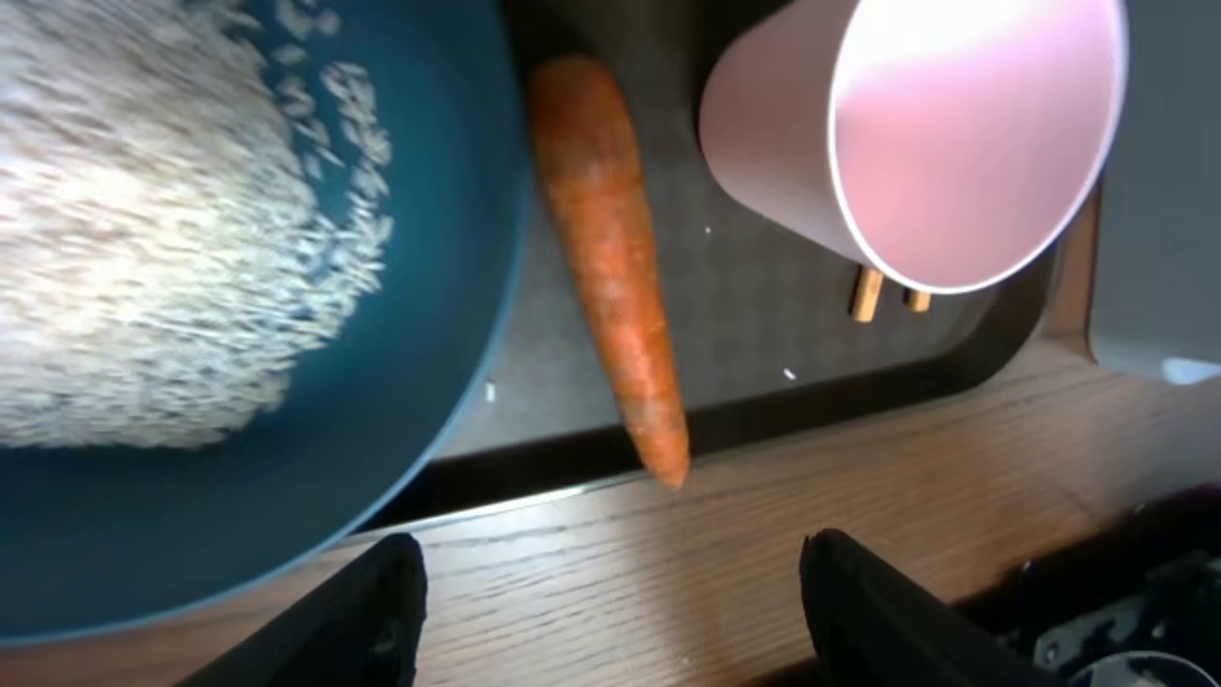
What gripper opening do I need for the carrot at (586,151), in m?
That'd be about 0.023 m.
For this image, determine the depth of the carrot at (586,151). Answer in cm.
16.3 cm from the camera.
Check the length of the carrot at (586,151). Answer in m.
It comes to about 0.134 m.
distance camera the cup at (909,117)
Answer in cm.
17.5 cm from the camera.
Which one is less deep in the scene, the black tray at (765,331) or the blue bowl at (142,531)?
That's the blue bowl.
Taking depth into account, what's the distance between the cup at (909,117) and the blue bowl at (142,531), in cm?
Looks like 23.5 cm.
